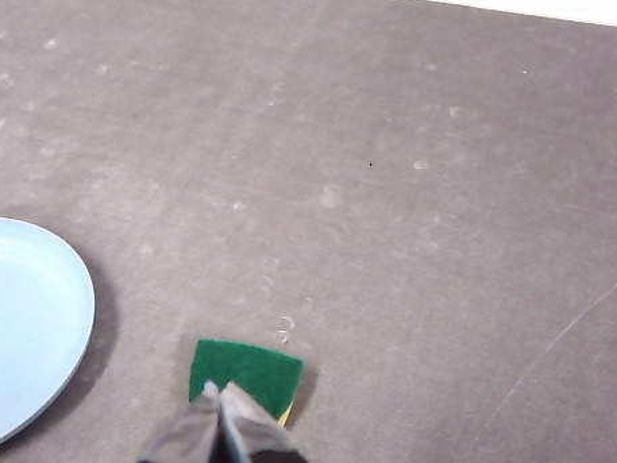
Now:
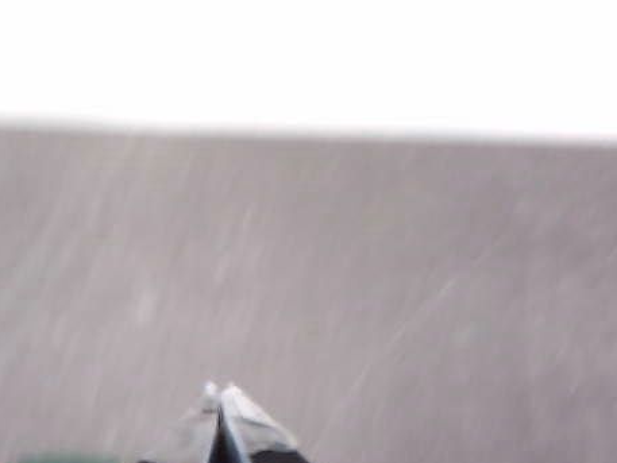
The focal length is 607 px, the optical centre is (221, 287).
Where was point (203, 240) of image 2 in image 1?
[398, 133]
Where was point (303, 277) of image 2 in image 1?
[514, 192]
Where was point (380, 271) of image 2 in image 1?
[611, 198]
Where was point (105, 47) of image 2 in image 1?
out of view
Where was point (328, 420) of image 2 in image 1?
[531, 362]
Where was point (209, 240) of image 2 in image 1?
[405, 134]
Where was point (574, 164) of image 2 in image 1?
out of view
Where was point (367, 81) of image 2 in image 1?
out of view
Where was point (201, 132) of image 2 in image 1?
[405, 3]
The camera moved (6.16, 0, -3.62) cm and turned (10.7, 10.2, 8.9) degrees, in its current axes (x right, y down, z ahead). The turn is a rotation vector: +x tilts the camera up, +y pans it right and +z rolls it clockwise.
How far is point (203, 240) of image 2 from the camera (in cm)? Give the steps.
In image 1: (398, 133)
Lens distortion: small
Without the rotation = (398, 133) rotated by (-10.7, -10.2, -8.9) degrees = (266, 237)
Disparity in x = 266 - 203 = 63 px
Pixels from centre = 266 - 221 = 45 px
Depth = (focal length * move right - pixels from centre * move ahead) / disparity = (607 * 6.16 - 45 * (-3.62)) / 63 = (3739.12 - (-162.9)) / 63 = 3902.02 / 63 = 61.9 cm
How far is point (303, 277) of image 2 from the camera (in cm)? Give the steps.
In image 1: (514, 192)
Lens distortion: small
Without the rotation = (514, 192) rotated by (-10.7, -10.2, -8.9) degrees = (379, 276)
Disparity in x = 379 - 303 = 76 px
Pixels from centre = 379 - 221 = 158 px
Depth = (focal length * move right - pixels from centre * move ahead) / disparity = (607 * 6.16 - 158 * (-3.62)) / 76 = (3739.12 - (-571.96)) / 76 = 4311.08 / 76 = 56.7 cm
